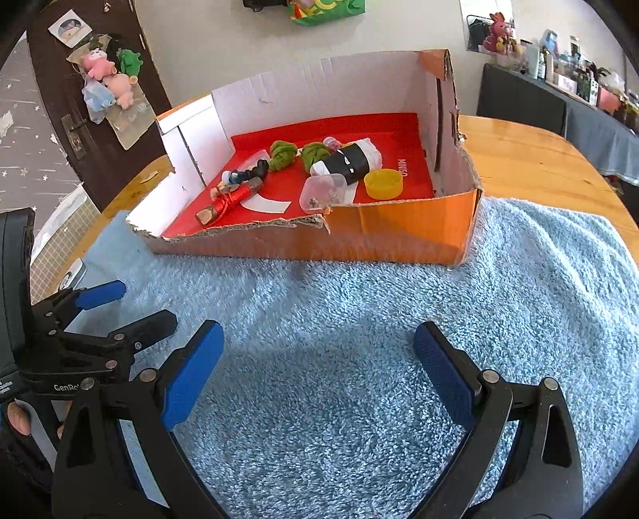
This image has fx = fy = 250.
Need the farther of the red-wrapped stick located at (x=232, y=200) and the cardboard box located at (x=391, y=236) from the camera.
Probably the red-wrapped stick.
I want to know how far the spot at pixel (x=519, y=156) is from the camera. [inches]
Depth: 8.3in.
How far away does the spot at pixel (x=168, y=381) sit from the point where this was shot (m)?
About 0.062m.
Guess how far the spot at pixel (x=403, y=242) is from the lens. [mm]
Its depth is about 122mm.
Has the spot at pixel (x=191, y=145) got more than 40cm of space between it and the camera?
no
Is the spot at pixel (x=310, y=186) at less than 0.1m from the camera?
no
